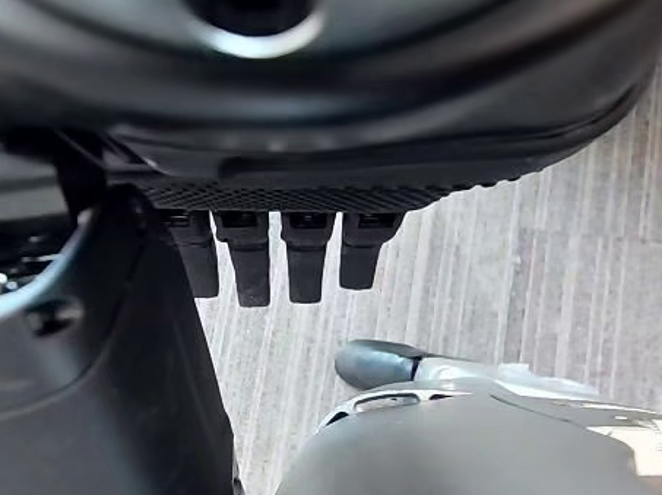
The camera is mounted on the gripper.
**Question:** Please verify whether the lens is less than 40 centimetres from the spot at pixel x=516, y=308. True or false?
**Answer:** false

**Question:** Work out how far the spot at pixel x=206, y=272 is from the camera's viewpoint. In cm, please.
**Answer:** 15.8 centimetres

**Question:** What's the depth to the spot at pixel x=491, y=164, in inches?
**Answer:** 2.9 inches

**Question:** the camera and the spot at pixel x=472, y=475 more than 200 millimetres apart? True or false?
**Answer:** false

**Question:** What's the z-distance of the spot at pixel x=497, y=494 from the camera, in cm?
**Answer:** 10.9 centimetres

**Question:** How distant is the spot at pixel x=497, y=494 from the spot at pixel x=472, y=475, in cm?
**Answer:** 0.7 centimetres

